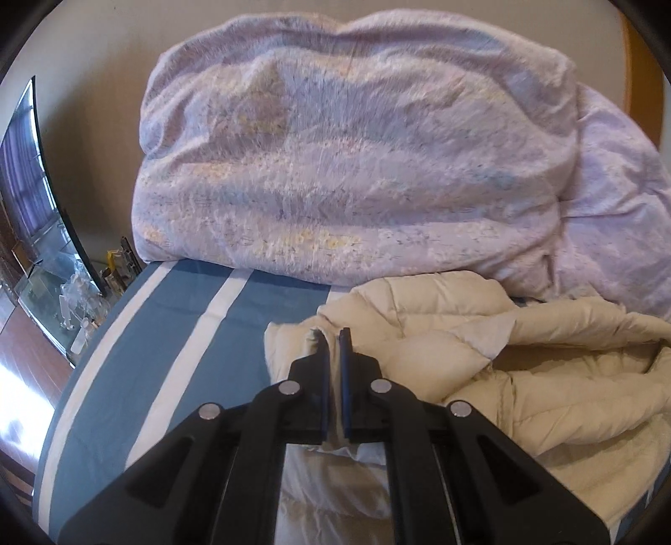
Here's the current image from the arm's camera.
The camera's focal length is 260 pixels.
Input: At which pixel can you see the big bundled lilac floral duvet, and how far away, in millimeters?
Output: (357,159), 243 millimeters
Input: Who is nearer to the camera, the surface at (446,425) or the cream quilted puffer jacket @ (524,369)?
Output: The surface at (446,425).
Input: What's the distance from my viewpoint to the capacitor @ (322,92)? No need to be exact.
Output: Not in frame.
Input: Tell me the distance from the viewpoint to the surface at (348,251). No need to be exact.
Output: 273 millimeters.
